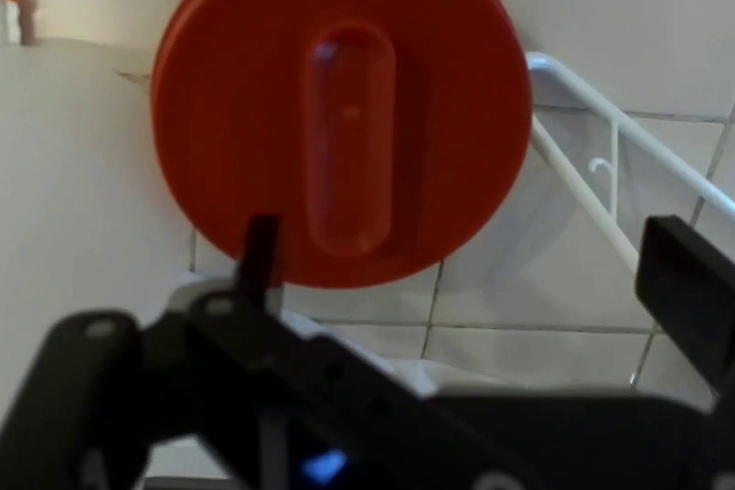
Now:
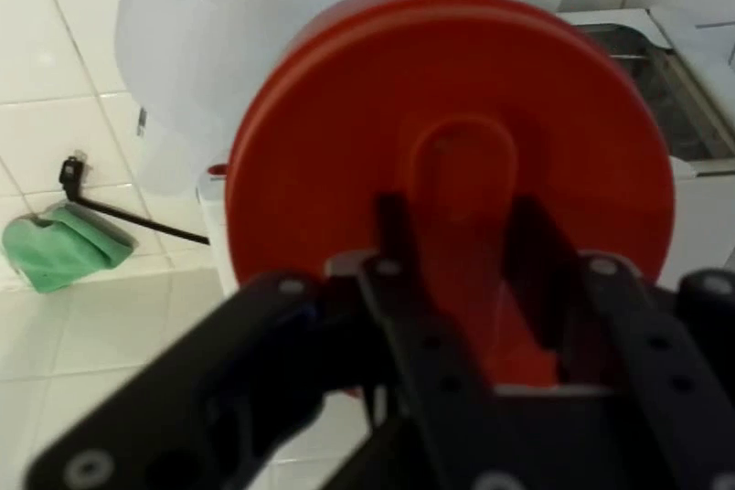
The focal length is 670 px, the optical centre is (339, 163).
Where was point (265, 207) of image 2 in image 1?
moved
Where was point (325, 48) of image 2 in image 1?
moved
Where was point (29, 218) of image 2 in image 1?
out of view
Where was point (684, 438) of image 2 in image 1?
on the gripper
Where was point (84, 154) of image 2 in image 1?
out of view
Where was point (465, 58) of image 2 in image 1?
moved
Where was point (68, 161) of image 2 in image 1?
out of view
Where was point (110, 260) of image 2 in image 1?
out of view
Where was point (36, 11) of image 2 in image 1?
out of view
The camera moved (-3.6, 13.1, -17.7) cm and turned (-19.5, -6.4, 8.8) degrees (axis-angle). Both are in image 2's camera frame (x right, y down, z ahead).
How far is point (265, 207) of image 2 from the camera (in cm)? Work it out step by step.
Same point in image 1: it moved, so can't triangulate
Depth by eye ≈ 17.0 cm
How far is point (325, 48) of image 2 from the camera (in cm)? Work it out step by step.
Same point in image 1: it moved, so can't triangulate
Depth by eye ≈ 15.6 cm
